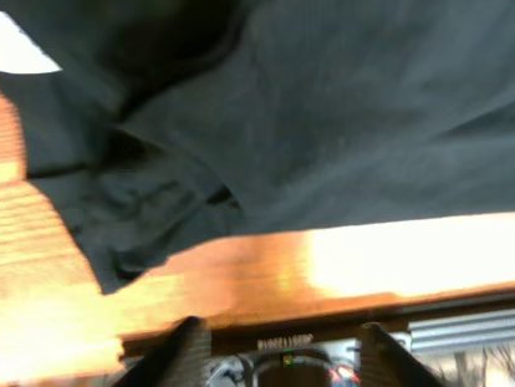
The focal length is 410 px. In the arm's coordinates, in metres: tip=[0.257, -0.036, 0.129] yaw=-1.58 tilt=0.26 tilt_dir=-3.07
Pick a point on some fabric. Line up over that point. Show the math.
Fabric: at (287, 100)
Where the gripper would land: (279, 107)
Error right in the image ≈ 0.004 m
Error up in the image ≈ 0.002 m
Image right, in the arm's axes = (cos(yaw), sin(yaw)) = (cos(-1.58), sin(-1.58)) = (-0.009, -1.000)
Image up, in the arm's axes = (-sin(yaw), cos(yaw)) = (1.000, -0.009)
Move = error right · image right + error up · image up = 0.004 · (-0.009, -1.000) + 0.002 · (1.000, -0.009) = (0.002, -0.004) m
Goal = tip + move = (0.257, -0.036) + (0.002, -0.004) = (0.259, -0.040) m
Length of the move = √(0.002² + (-0.004)²) = 0.004 m
Lined up already (within 0.02 m)? 0.004 < 0.02, so yes
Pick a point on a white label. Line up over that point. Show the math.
White label: at (0, 49)
Where the gripper would land: (279, 107)
Error right in the image ≈ -0.122 m
Error up in the image ≈ 0.021 m
Image right, in the arm's axes = (cos(yaw), sin(yaw)) = (cos(-1.58), sin(-1.58)) = (-0.009, -1.000)
Image up, in the arm's axes = (-sin(yaw), cos(yaw)) = (1.000, -0.009)
Move = error right · image right + error up · image up = -0.122 · (-0.009, -1.000) + 0.021 · (1.000, -0.009) = (0.022, 0.122) m
Goal = tip + move = (0.257, -0.036) + (0.022, 0.122) = (0.279, 0.086) m
Length of the move = √(0.022² + 0.122²) = 0.124 m
Lined up already (within 0.02 m)? 0.124 ≥ 0.02, so no
